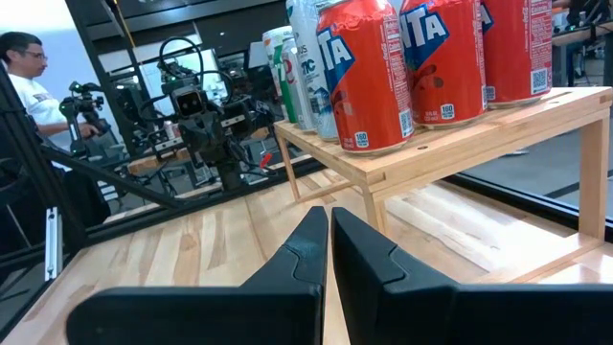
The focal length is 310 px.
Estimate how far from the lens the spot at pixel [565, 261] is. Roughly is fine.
about 30 centimetres

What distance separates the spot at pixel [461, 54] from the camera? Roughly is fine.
about 25 centimetres

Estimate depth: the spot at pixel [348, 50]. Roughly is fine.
about 24 centimetres

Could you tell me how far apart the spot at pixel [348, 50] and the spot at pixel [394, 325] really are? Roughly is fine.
about 23 centimetres

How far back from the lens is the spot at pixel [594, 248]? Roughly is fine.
about 31 centimetres

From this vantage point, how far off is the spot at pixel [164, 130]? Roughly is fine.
about 61 centimetres

